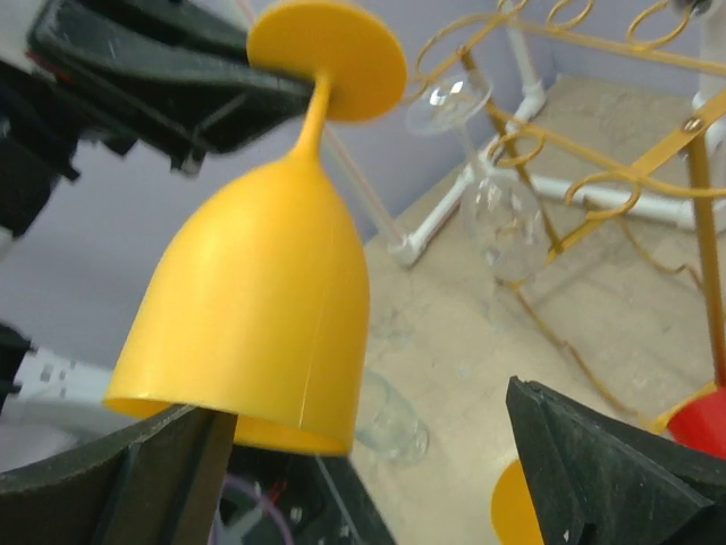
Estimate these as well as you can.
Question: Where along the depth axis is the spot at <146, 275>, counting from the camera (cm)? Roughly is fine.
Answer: 76 cm, roughly.

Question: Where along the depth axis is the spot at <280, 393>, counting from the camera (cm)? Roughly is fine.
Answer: 12 cm, roughly.

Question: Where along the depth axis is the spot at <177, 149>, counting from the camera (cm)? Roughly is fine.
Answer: 28 cm, roughly.

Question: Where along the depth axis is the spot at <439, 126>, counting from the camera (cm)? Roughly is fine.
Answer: 35 cm, roughly.

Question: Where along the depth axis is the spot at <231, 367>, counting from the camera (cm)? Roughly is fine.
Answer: 12 cm, roughly.

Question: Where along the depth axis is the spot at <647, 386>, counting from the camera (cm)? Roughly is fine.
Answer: 49 cm, roughly.

